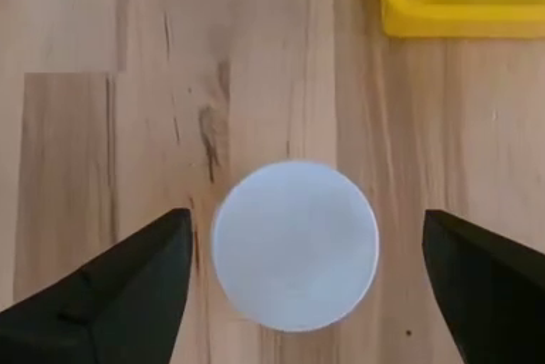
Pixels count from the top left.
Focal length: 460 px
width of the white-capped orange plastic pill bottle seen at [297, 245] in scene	4 centimeters.
